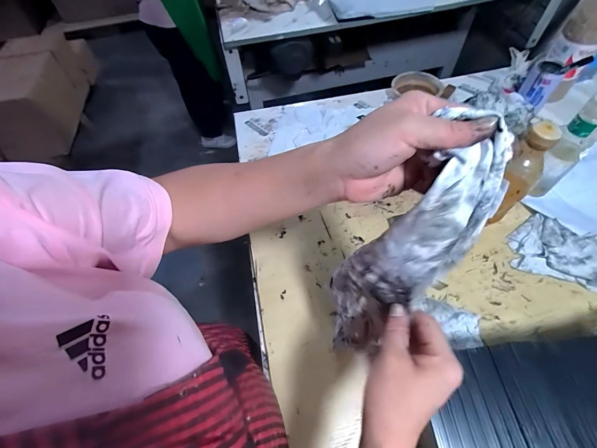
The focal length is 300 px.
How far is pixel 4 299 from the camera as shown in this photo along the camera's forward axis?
0.17 metres

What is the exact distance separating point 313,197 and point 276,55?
117.3cm

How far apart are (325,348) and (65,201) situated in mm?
396

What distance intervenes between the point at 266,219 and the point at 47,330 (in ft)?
0.59

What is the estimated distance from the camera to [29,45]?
1839mm

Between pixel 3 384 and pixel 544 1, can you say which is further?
pixel 544 1

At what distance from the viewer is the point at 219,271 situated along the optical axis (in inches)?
56.74

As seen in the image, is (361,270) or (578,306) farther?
(578,306)

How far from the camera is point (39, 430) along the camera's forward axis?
0.15 metres

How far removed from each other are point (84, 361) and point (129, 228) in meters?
0.12

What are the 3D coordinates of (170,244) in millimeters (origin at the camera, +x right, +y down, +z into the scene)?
(-142, 23, 333)

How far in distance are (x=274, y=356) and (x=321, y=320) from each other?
92mm

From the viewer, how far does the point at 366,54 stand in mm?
1571

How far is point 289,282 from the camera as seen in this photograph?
53.7 centimetres

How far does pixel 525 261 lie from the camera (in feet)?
1.72

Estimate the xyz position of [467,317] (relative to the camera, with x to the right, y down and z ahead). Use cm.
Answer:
(26.3, 14.5, 46.5)

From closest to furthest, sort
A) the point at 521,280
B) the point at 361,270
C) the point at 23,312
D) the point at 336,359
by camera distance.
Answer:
1. the point at 23,312
2. the point at 361,270
3. the point at 336,359
4. the point at 521,280

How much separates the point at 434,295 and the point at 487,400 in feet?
0.68

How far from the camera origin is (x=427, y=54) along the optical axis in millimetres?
1662

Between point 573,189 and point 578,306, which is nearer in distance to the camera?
point 578,306

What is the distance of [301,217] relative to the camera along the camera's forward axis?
609 mm

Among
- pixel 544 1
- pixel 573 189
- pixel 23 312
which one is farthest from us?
pixel 544 1

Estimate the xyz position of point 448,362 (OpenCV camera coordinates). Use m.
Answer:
(0.121, 0.111, 0.241)
